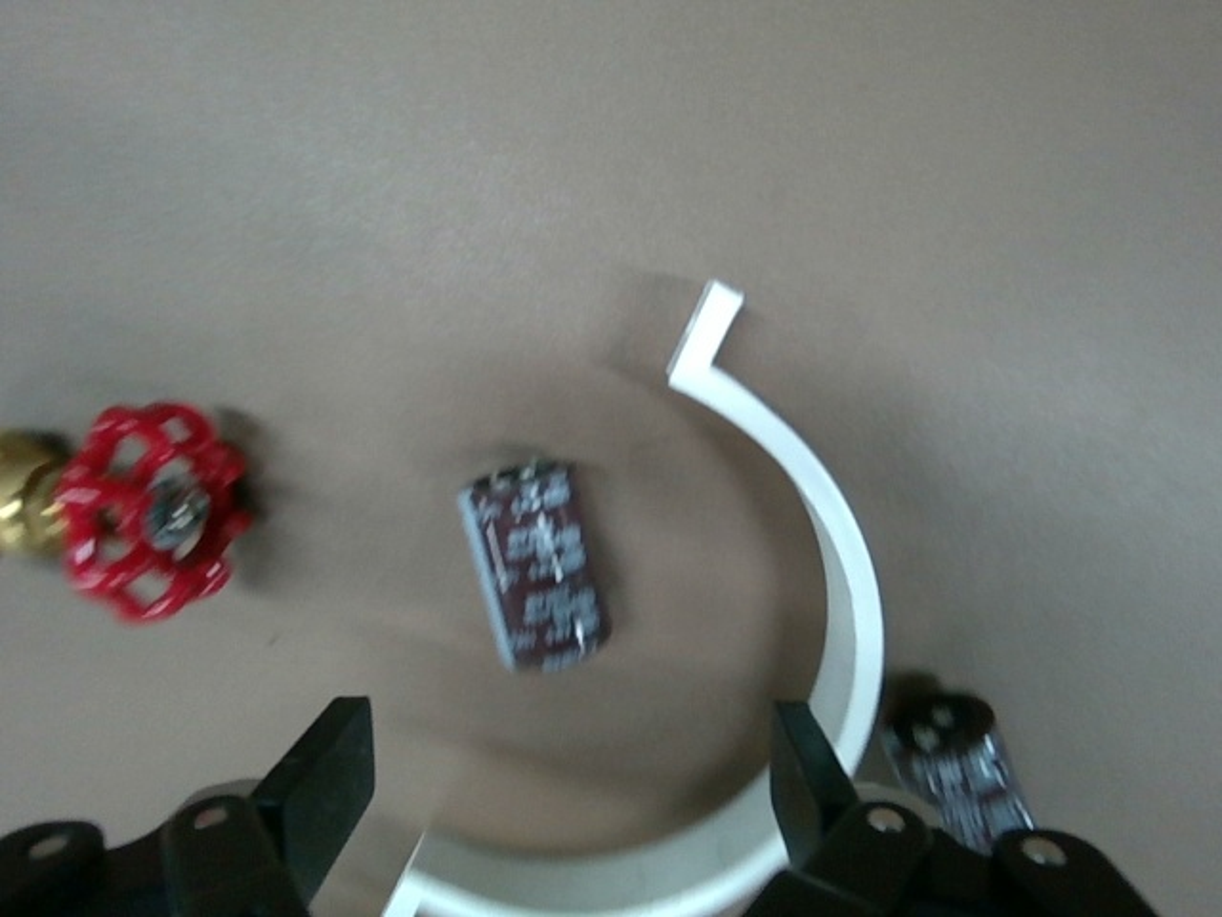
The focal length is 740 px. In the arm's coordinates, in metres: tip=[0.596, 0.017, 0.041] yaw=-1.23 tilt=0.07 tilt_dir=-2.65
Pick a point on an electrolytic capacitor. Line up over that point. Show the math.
Electrolytic capacitor: pixel (524, 524)
Going straight down, the gripper lands at: (578, 663)
Offset right in the image: about -0.011 m
Offset up in the image: about 0.046 m
Image right, in the arm's axes = (cos(yaw), sin(yaw)) = (cos(-1.23), sin(-1.23)) = (0.334, -0.942)
Image up, in the arm's axes = (-sin(yaw), cos(yaw)) = (0.942, 0.334)
Move = offset right * image right + offset up * image up = -0.011 * (0.334, -0.942) + 0.046 * (0.942, 0.334) = (0.040, 0.026) m
Goal = tip + move = (0.596, 0.017) + (0.040, 0.026) = (0.636, 0.043) m
Length of the move = sqrt(0.040^2 + 0.026^2) = 0.048 m
Lined up to begin with (within 0.02 m)? 0.048 >= 0.02, so no
